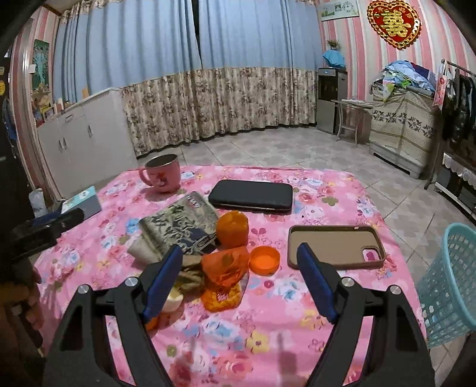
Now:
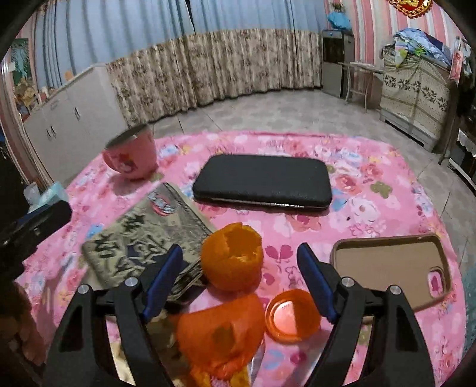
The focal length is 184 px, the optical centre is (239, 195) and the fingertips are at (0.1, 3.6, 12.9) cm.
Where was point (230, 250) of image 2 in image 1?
[232, 220]
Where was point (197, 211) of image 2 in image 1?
[213, 208]
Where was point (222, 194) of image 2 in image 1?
[226, 202]
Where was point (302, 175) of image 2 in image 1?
[275, 192]
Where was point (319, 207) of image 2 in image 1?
[284, 209]
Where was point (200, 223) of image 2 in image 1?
[215, 214]
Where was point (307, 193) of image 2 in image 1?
[277, 202]
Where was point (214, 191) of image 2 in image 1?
[222, 200]
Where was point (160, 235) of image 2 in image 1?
[192, 217]
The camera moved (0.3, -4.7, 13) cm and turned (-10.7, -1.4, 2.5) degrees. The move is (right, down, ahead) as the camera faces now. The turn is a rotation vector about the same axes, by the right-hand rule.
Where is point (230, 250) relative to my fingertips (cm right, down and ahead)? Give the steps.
Same point in image 1: (232, 220)
Lens distortion: small
With the camera's turn undone = (232, 220) rotated by (10.7, 1.4, -2.5) degrees = (237, 186)
Parallax in y = 186 - 250 = -64 px
Pixels from centre = 186 - 195 = -9 px
Depth = (focal length · move down - pixels from centre · move ahead) / parallax = (184 · (-4.7) - (-9) · 13) / (-64) = (-864.8 - (-117)) / (-64) = -747.8 / (-64) = 11.7 cm
Right of the camera = (x - centre x) · depth / focal length = (230 - 239) · 11.7 / 184 = -0.6 cm
Down from the camera = (y - centre y) · depth / focal length = (250 - 195) · 11.7 / 184 = 3.5 cm
Offset = (right, down, depth) - fingertips = (-0.6, 3.5, 11.7) - (0.1, 3.6, 12.9) = (-0.7, -0.1, -1.2) cm
Between the fingers? yes
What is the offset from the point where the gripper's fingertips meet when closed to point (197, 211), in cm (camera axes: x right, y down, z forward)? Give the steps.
Same point in image 1: (213, 208)
Lens distortion: small
With the camera's turn undone = (213, 208) rotated by (10.7, 1.4, -2.5) degrees = (217, 175)
Parallax in y = 175 - 211 = -36 px
Pixels from centre = 175 - 195 = -20 px
Depth = (focal length · move down - pixels from centre · move ahead) / parallax = (184 · (-4.7) - (-20) · 13) / (-36) = (-864.8 - (-260)) / (-36) = -604.8 / (-36) = 16.8 cm
Right of the camera = (x - centre x) · depth / focal length = (197 - 239) · 16.8 / 184 = -3.8 cm
Down from the camera = (y - centre y) · depth / focal length = (211 - 195) · 16.8 / 184 = 1.5 cm
Offset = (right, down, depth) - fingertips = (-3.8, 1.5, 16.8) - (0.1, 3.6, 12.9) = (-3.9, -2.1, 3.9) cm
Between the fingers? no
